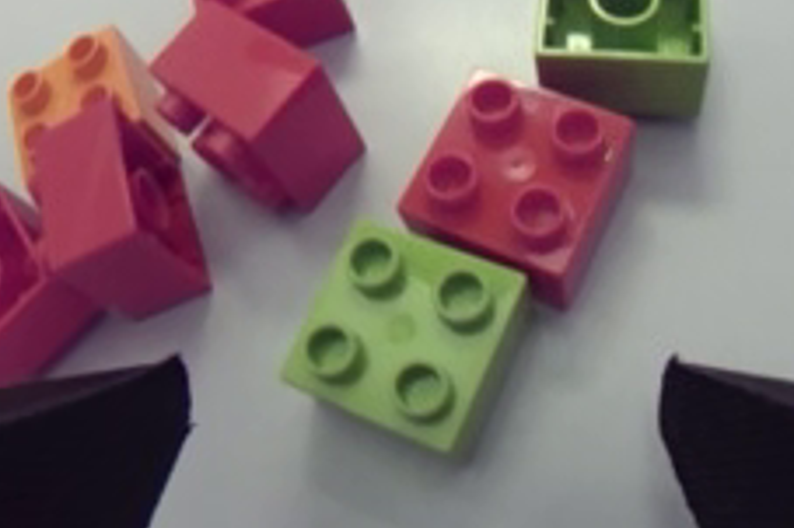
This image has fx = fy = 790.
**Seen from the camera, does reaching the orange brick located at (99,64) from its left put the hand between the lime green duplo brick located at (410,326) and the orange brick located at (99,64)?**
No

**If a waterline drawn on the image rose steadily from its bottom edge, which of the orange brick located at (99,64) or the lime green duplo brick located at (410,326) would it reach last?**
The orange brick

**Which side edge of the image is the lime green duplo brick located at (410,326) not nearer to than the orange brick located at (99,64), left or right?**
Left

